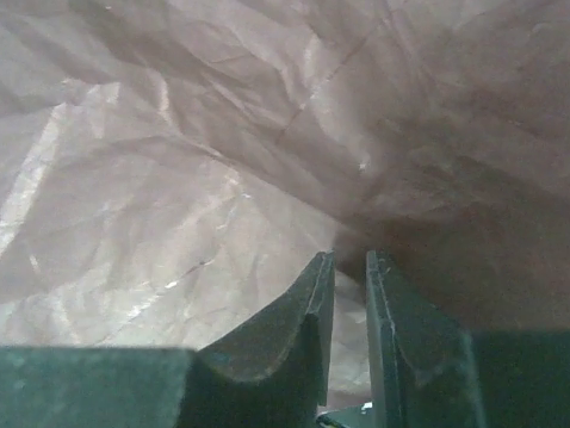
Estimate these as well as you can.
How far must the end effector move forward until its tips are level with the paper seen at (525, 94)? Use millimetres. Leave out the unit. 6
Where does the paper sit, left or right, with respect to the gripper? right
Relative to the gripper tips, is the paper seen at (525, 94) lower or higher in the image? higher
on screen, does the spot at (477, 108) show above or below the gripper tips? above
